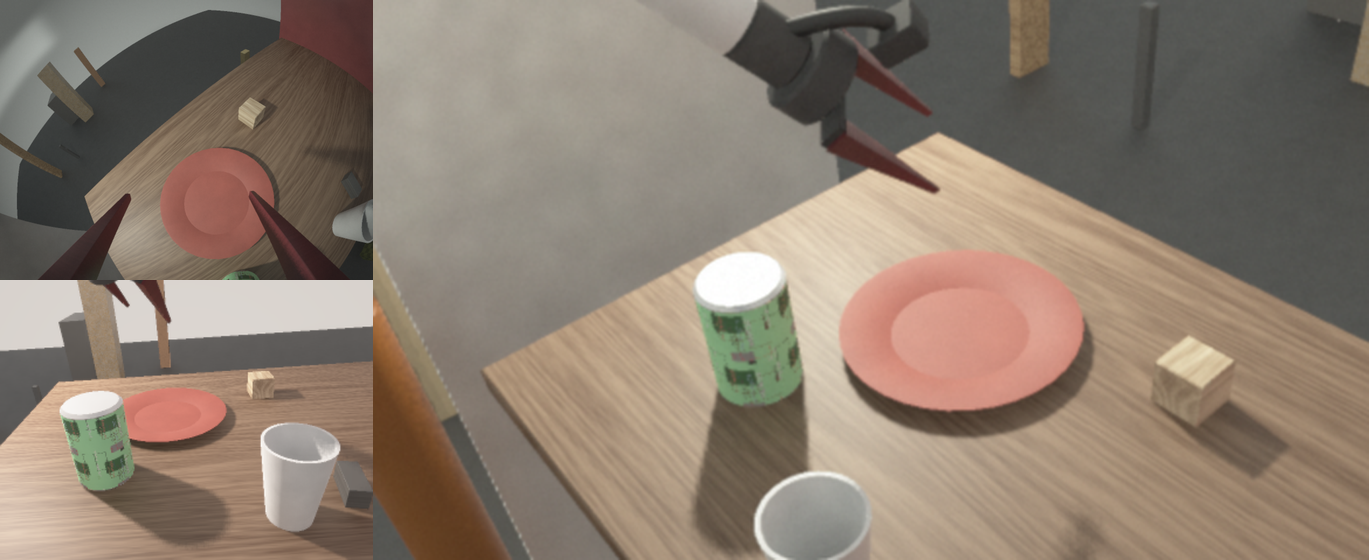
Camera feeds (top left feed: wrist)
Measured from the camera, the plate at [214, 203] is 0.247 metres away.
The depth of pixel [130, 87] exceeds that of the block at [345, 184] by 2.046 metres.
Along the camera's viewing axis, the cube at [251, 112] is 0.275 metres out.
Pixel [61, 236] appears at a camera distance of 0.301 metres.
